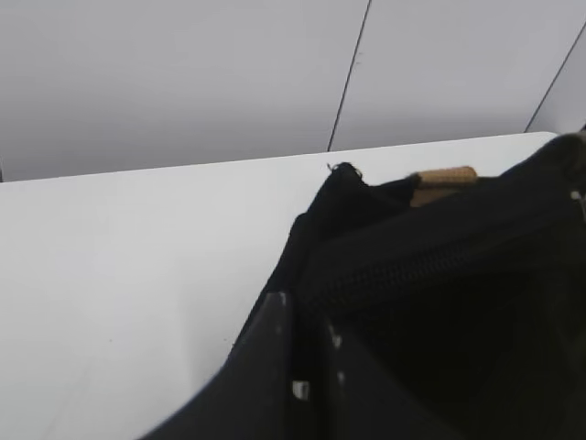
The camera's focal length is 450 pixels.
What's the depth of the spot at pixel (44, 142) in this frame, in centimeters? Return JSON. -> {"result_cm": 48.1}
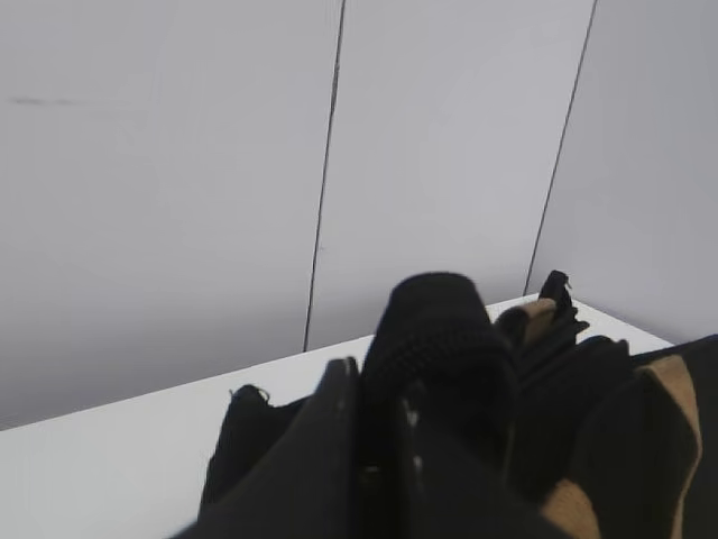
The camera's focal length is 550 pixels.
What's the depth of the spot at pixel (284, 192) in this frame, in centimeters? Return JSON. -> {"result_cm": 58.1}
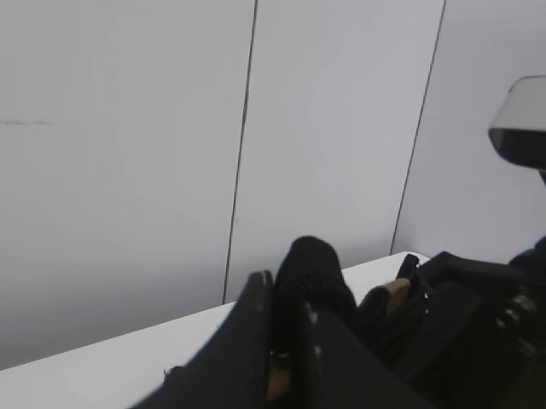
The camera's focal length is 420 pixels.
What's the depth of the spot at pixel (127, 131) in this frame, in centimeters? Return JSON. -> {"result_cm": 50.2}
